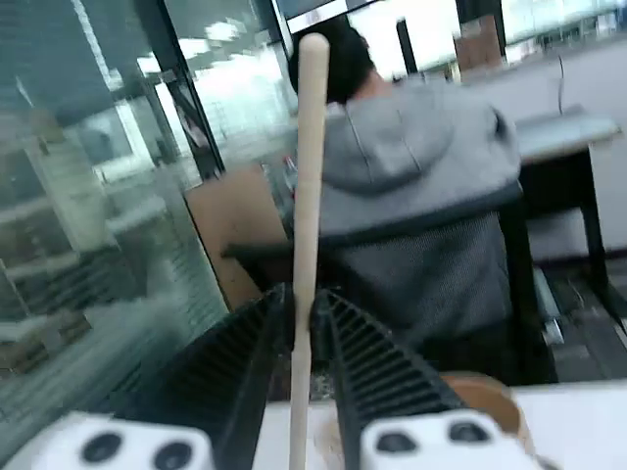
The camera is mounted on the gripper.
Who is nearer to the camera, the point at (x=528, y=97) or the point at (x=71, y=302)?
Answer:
point at (x=71, y=302)
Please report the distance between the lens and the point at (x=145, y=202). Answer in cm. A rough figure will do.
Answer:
111
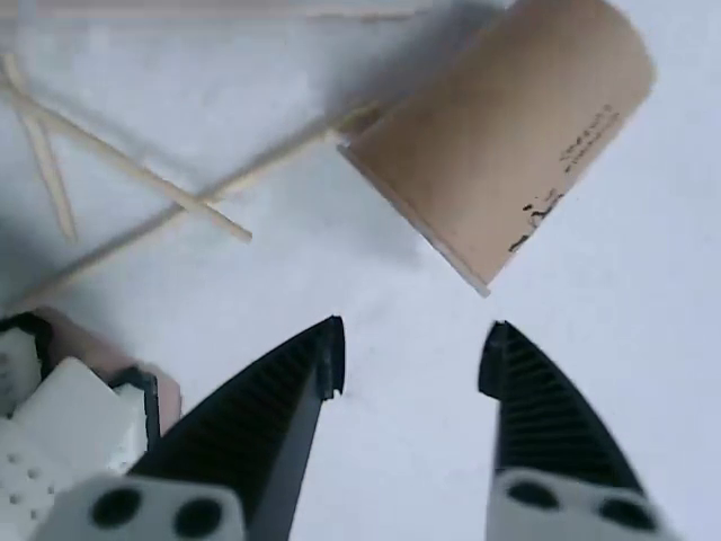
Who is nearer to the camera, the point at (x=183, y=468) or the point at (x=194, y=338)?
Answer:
point at (x=183, y=468)
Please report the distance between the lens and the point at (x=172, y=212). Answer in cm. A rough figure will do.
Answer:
22
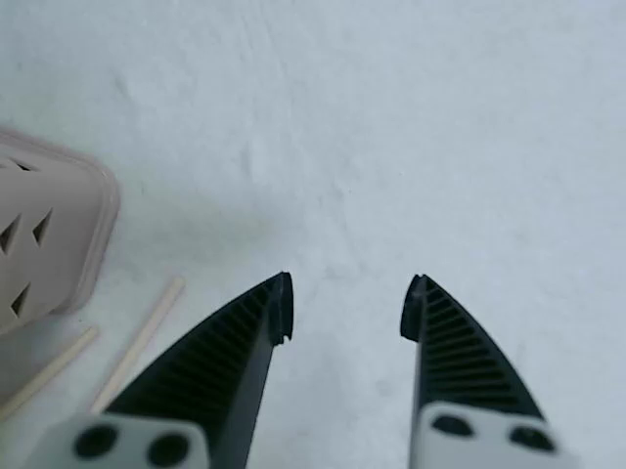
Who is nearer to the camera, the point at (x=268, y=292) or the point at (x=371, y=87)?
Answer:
point at (x=268, y=292)
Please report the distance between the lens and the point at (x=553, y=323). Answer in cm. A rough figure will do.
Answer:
20
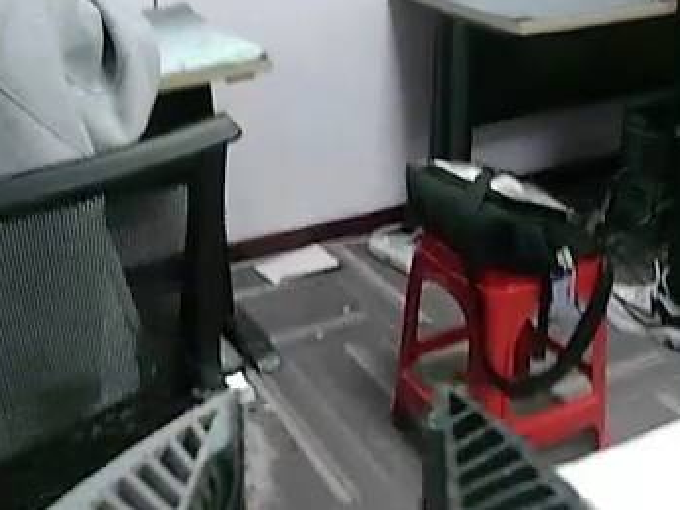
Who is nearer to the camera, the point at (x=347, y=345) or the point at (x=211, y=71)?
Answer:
point at (x=211, y=71)
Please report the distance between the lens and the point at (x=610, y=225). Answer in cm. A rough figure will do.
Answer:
254
